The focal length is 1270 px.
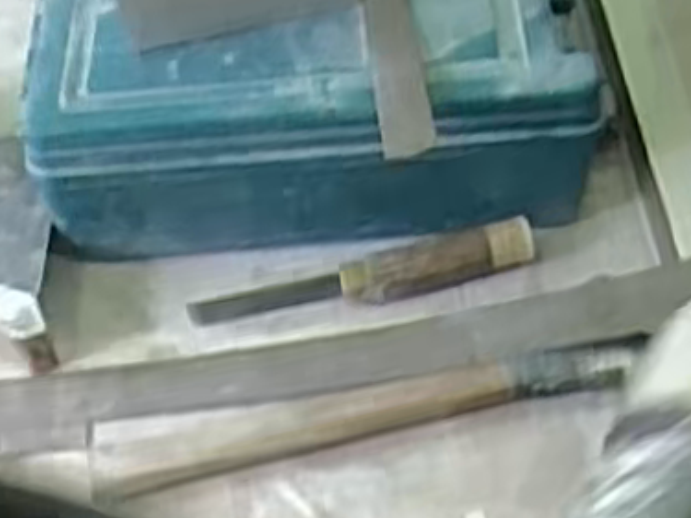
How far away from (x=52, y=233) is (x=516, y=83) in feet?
0.978

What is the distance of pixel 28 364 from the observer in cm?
75.4

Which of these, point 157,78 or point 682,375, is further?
point 157,78

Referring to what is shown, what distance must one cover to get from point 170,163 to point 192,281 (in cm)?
8.4

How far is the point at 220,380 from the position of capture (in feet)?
2.444

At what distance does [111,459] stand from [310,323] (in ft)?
0.482

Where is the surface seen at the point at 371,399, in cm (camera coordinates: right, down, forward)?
(1.4, 7.7, 69.6)

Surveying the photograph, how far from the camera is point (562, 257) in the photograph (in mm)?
783

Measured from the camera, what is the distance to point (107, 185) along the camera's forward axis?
2.478 feet

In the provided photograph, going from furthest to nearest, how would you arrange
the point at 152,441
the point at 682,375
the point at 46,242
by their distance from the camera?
the point at 46,242, the point at 152,441, the point at 682,375

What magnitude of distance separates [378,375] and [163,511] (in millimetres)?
143

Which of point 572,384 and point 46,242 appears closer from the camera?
point 572,384

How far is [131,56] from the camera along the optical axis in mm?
755

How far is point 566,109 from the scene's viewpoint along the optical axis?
2.257 feet

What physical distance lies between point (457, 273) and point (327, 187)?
9.5cm

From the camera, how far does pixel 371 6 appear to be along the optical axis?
76.6cm

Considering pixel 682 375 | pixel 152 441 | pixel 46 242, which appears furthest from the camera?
pixel 46 242

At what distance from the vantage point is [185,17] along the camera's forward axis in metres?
0.742

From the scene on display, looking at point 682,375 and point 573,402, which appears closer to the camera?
point 682,375

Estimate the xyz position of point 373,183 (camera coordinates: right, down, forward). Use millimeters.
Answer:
(16, -45, 750)

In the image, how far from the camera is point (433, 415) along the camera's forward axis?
70.6 centimetres

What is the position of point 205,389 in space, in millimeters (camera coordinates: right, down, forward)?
(-82, 76, 742)

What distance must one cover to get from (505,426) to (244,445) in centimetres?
14.6
